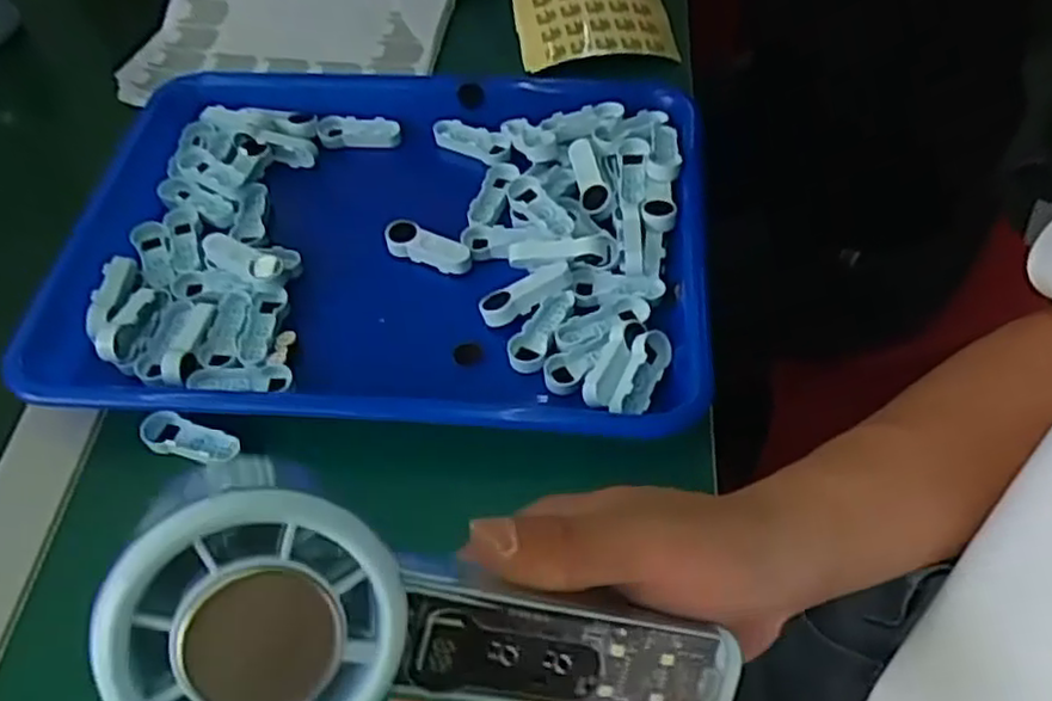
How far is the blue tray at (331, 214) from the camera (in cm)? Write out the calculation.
Opposite edges: (6, 347), (710, 356)
True size: about 38.3 cm
Size in the image = sqrt((710 - 6)^2 + (356 - 347)^2) = 704 px
Focal length: about 800 px
Distance = focal length * true size / size in the image = 800 * 38.3 / 704 = 43.5 cm
